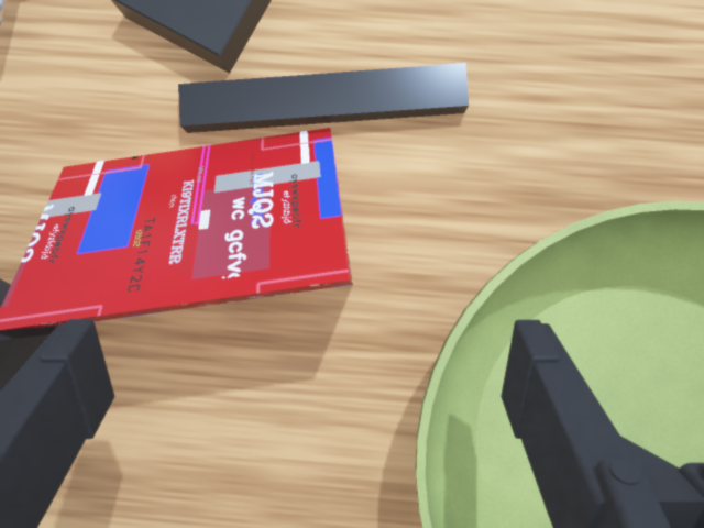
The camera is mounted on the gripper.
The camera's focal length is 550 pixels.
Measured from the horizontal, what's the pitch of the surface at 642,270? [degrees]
35
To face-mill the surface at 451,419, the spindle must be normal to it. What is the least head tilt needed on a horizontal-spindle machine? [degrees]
47
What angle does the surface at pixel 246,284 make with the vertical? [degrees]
51
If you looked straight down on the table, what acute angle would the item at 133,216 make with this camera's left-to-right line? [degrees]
8
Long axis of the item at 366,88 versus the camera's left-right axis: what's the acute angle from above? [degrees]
4
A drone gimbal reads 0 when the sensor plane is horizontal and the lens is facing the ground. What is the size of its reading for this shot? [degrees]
4
